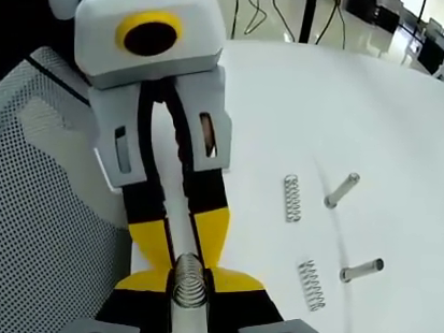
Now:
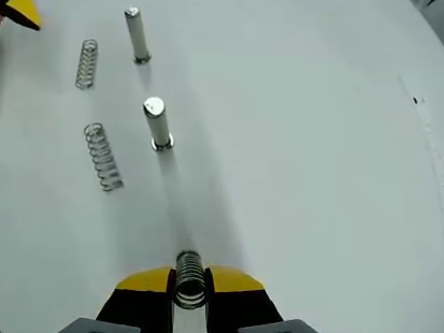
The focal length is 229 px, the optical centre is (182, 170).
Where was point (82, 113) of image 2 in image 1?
[287, 247]
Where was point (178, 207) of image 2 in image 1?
[346, 323]
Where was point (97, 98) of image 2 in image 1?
[299, 235]
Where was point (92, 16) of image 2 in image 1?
[276, 140]
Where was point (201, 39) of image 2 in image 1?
[362, 191]
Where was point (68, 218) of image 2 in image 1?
out of view
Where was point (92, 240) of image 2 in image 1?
out of view
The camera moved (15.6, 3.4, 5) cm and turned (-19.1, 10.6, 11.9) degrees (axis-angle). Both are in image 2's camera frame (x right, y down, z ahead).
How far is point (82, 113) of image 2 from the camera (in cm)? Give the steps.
In image 1: (287, 247)
Lens distortion: too large to triangulate
Depth by eye ≈ 17.7 cm
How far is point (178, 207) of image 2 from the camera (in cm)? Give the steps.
In image 1: (346, 323)
Lens distortion: too large to triangulate
Depth by eye ≈ 15.9 cm
